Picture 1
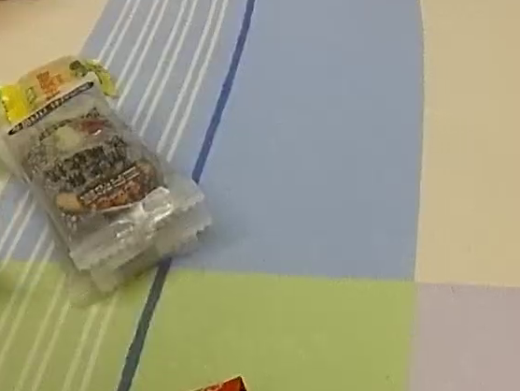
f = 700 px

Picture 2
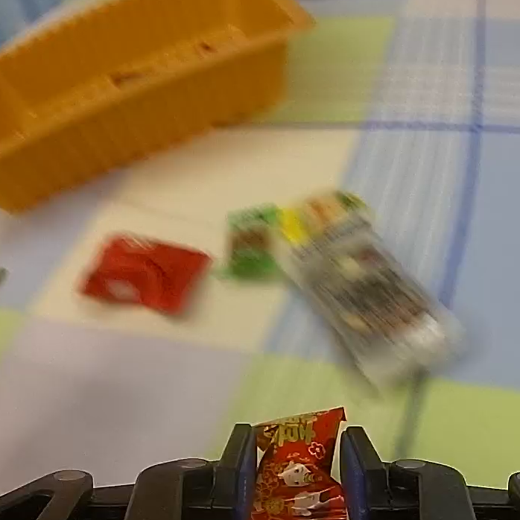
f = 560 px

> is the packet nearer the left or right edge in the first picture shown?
Left.
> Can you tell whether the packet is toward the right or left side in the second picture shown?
Right.
